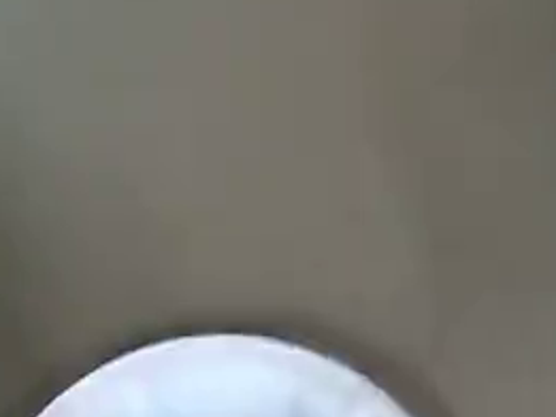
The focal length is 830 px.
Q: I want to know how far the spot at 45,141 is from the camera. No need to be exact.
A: Roughly 0.35 m.
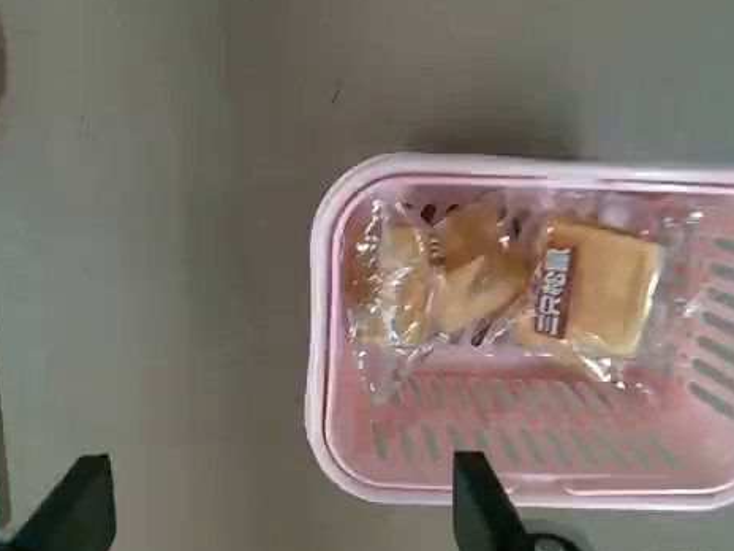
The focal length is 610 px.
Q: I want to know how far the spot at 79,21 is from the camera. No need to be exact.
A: Roughly 0.43 m.
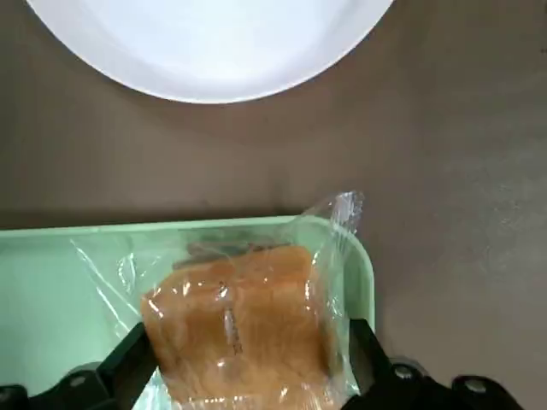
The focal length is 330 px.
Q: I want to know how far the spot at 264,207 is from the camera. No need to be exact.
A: Roughly 0.17 m.
